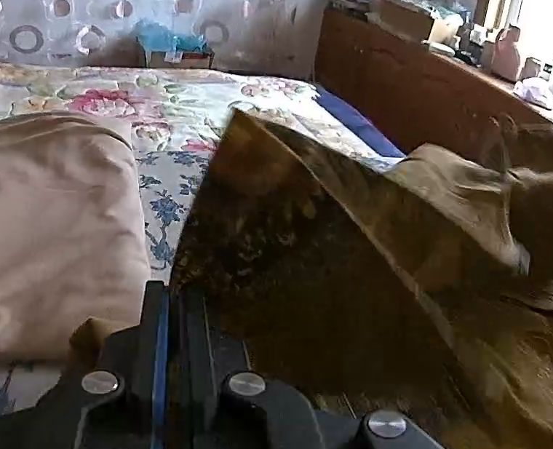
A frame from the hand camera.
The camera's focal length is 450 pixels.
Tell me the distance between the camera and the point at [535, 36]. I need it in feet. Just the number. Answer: 5.6
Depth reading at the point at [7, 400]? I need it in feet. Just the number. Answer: 0.6
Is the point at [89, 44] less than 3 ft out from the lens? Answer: nope
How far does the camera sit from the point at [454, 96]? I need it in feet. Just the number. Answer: 5.3
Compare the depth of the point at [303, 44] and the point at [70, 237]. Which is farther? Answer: point at [303, 44]
